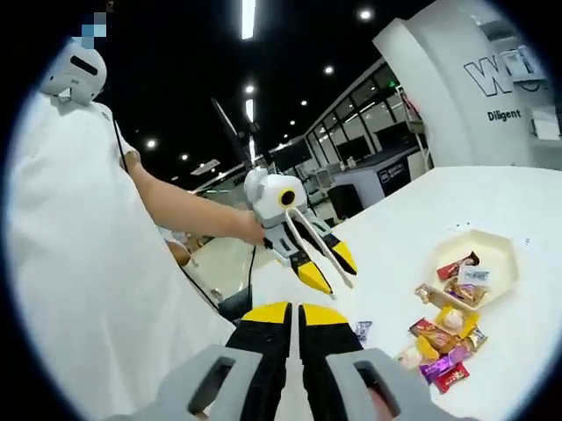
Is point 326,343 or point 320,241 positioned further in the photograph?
point 320,241

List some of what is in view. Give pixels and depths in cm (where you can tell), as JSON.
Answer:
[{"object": "bare forearm", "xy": [189, 210], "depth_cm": 31.6}, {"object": "white sleeve", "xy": [125, 143]}]

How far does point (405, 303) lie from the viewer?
0.269 m

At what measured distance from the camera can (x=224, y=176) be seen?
4.898 meters

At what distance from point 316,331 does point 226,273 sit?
136.66 inches

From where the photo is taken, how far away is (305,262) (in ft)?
0.751

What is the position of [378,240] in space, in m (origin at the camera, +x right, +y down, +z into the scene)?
(0.267, 0.068, 0.521)

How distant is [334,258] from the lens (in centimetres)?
23.8

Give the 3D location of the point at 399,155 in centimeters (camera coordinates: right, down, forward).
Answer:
(139.2, -81.6, 201.3)

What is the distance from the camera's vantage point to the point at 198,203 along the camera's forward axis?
0.327 m

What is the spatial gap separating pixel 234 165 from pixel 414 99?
449.9cm

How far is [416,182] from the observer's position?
80.7 cm

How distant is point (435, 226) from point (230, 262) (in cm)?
368.1

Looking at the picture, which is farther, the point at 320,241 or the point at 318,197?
the point at 318,197

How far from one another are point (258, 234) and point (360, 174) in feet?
7.645

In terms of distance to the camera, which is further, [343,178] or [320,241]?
[343,178]

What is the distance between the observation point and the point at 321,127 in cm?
492.5

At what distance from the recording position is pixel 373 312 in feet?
0.957
